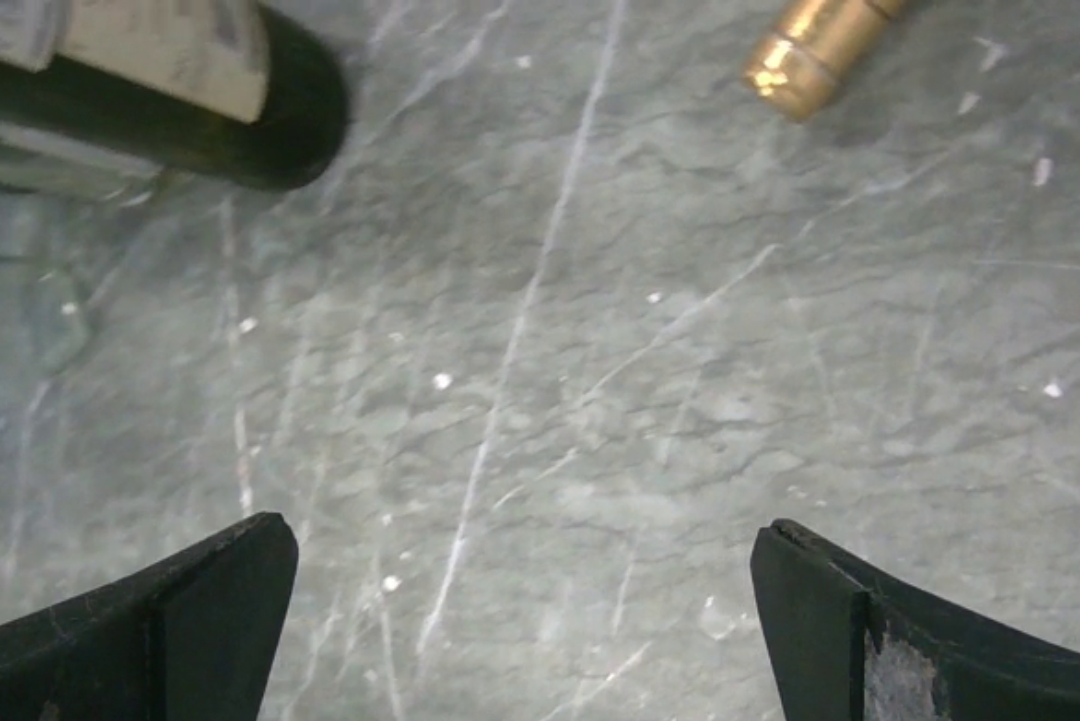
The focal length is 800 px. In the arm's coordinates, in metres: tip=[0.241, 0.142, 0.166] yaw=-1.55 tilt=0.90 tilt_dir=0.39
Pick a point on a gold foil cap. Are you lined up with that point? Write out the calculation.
Gold foil cap: pixel (817, 54)
Going straight down, the gripper lands at: (718, 468)
Error right in the image: about 0.037 m
Error up in the image: about 0.129 m
Image right, in the arm's axes = (cos(yaw), sin(yaw)) = (cos(-1.55), sin(-1.55)) = (0.021, -1.000)
Image up, in the arm's axes = (-sin(yaw), cos(yaw)) = (1.000, 0.021)
Move = error right * image right + error up * image up = 0.037 * (0.021, -1.000) + 0.129 * (1.000, 0.021) = (0.130, -0.034) m
New position = tip + move = (0.241, 0.142) + (0.130, -0.034) = (0.371, 0.108) m
Length of the move = sqrt(0.130^2 + (-0.034)^2) = 0.134 m
Lined up (within 0.02 m)? 0.134 >= 0.02, so no
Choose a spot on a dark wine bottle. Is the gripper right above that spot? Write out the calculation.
Dark wine bottle: pixel (194, 83)
Going straight down, the gripper lands at: (718, 468)
Error right in the image: about -0.164 m
Error up in the image: about 0.134 m
Image right, in the arm's axes = (cos(yaw), sin(yaw)) = (cos(-1.55), sin(-1.55)) = (0.021, -1.000)
Image up, in the arm's axes = (-sin(yaw), cos(yaw)) = (1.000, 0.021)
Move = error right * image right + error up * image up = -0.164 * (0.021, -1.000) + 0.134 * (1.000, 0.021) = (0.131, 0.167) m
New position = tip + move = (0.241, 0.142) + (0.131, 0.167) = (0.372, 0.309) m
Length of the move = sqrt(0.131^2 + 0.167^2) = 0.212 m
Lined up (within 0.02 m)? 0.212 >= 0.02, so no
